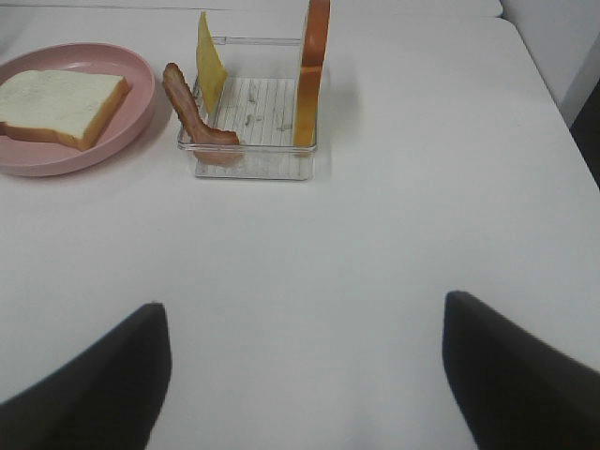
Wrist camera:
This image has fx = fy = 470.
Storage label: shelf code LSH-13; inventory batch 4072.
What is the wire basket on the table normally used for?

Holding or storing items

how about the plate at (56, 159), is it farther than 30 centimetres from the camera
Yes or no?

yes

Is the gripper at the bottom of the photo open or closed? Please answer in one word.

Open

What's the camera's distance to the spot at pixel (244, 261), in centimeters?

41.3

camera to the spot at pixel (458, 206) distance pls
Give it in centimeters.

45.4

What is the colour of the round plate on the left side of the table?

Pink

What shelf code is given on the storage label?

LSH-13

